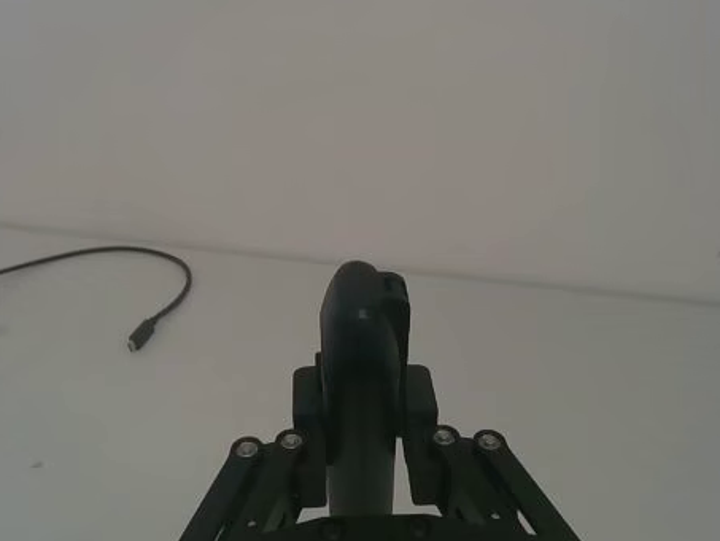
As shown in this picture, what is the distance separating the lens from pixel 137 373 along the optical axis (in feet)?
1.260

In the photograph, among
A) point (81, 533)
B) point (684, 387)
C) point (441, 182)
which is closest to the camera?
point (81, 533)

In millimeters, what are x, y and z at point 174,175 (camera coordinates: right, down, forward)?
(-173, -88, 575)

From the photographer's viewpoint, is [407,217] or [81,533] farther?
[407,217]

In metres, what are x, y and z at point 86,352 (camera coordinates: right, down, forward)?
(-0.178, 0.053, 0.401)

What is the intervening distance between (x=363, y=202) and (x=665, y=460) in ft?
1.059

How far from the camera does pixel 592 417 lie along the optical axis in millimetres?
373

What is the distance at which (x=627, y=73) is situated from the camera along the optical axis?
1.609 feet

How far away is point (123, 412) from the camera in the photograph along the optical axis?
355 millimetres

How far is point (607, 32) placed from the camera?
0.476 metres

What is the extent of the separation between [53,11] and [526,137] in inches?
16.19

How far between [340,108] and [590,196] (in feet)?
0.745

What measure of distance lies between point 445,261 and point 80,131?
35.7cm

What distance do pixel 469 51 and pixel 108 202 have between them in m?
0.363

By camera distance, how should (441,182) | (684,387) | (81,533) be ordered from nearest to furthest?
1. (81,533)
2. (684,387)
3. (441,182)

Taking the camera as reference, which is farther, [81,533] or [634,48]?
[634,48]

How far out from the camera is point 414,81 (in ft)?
1.673

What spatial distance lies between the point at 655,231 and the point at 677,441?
0.795ft

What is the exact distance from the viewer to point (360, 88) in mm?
517

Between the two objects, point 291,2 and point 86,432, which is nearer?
point 86,432

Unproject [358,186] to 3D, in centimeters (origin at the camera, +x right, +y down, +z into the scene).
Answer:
(-0.2, -7.5, 56.2)

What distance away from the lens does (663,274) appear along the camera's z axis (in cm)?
55.4

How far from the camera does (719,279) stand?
54.7cm
